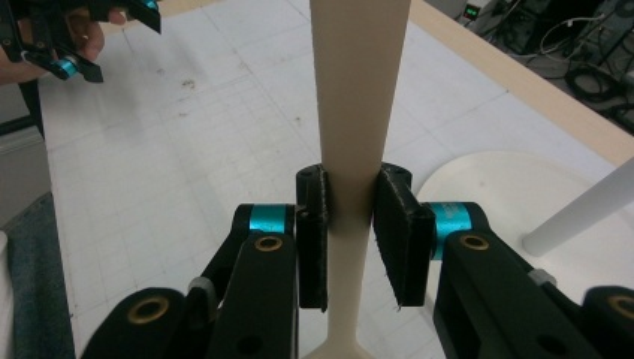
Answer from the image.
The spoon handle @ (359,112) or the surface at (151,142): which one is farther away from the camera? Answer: surface at (151,142)
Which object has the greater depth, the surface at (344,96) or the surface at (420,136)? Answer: surface at (420,136)
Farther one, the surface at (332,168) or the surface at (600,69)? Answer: surface at (600,69)
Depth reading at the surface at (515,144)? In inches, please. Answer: 13.7
